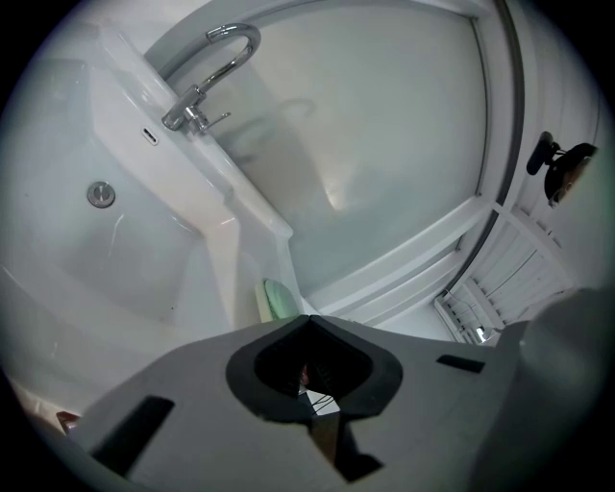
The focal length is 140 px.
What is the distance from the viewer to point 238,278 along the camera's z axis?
0.823 feet

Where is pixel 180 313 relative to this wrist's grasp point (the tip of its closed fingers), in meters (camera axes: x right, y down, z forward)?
(-0.235, 0.069, 0.083)

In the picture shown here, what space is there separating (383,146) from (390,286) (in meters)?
1.694

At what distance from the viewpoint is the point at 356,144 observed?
0.520 metres

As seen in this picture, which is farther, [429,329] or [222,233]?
[429,329]

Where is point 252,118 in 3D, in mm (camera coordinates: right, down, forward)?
(-188, -423, 376)

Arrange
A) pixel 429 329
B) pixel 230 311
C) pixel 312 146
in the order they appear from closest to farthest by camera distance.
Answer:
1. pixel 230 311
2. pixel 312 146
3. pixel 429 329

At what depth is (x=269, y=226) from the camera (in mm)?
508

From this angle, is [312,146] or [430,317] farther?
[430,317]

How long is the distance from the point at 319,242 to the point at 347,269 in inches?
17.31

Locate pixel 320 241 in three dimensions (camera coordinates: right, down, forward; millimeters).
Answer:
(71, -18, 846)

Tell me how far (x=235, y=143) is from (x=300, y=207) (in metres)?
0.372

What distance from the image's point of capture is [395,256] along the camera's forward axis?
3.714ft

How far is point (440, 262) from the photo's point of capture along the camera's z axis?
165.4 centimetres

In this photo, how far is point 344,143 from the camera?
20.07 inches

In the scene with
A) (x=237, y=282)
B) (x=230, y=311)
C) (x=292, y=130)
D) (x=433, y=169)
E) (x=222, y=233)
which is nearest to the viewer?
(x=230, y=311)

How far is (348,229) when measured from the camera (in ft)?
2.762

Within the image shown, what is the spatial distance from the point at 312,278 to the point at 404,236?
32.23 inches

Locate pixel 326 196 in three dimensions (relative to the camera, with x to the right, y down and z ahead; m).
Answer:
(0.084, -0.227, 0.657)

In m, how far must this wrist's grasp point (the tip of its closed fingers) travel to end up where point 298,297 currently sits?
0.311

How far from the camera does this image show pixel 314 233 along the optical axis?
0.796 meters

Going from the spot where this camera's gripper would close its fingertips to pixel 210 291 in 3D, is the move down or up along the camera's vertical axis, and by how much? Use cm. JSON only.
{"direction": "down", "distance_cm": 3.2}

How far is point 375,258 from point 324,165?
0.885 metres

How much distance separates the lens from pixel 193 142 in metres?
0.259

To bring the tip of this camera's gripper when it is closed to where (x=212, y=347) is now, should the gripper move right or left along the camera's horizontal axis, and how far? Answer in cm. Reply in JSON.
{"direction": "left", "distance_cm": 5.8}

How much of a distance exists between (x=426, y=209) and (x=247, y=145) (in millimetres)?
1227

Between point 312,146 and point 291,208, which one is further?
point 291,208
